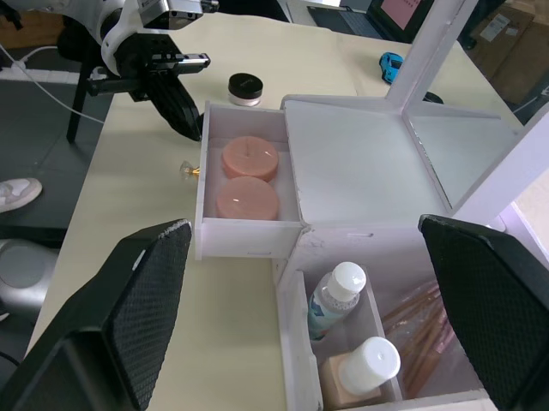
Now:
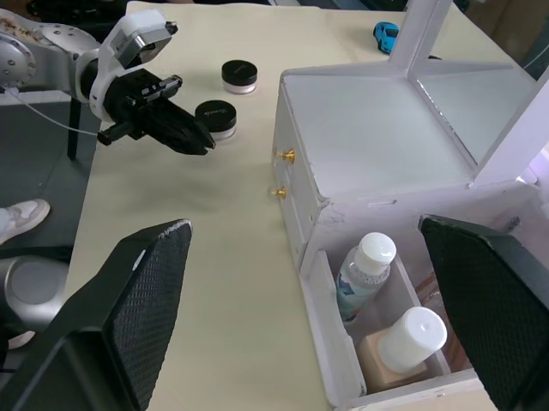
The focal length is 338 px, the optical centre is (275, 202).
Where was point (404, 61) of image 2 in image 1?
[400, 99]
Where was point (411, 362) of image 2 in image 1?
[366, 387]
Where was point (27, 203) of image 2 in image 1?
[20, 181]
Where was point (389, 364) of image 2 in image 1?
[346, 386]
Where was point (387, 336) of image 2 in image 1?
[347, 360]
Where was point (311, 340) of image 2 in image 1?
[280, 354]
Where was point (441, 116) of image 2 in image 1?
[426, 158]
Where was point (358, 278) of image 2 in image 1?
[329, 303]
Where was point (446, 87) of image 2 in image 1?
[435, 131]
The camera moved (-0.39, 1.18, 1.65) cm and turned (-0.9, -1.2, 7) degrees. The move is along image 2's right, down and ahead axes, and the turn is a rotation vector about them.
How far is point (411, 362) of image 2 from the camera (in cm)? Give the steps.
Match in image 1: (366, 387)
Lens distortion: small
Without the rotation = (366, 387) rotated by (0.9, 1.2, -7) degrees = (394, 369)
Parallax in x = 394 - 411 = -17 px
Pixels from centre = 394 - 275 = 119 px
Depth = (focal length * move right - pixels from centre * move ahead) / parallax = (338 * (-0.39) - 119 * 1.65) / (-17) = (-131.82 - 196.35) / (-17) = -328.17 / (-17) = 19.3 cm
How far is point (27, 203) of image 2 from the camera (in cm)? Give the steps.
Match in image 1: (20, 181)
Lens distortion: small
Without the rotation = (20, 181) rotated by (0.9, 1.2, -7) degrees = (30, 206)
Parallax in x = 30 - 27 = 3 px, too small to triangulate
Estimated depth ~ 112.7 cm
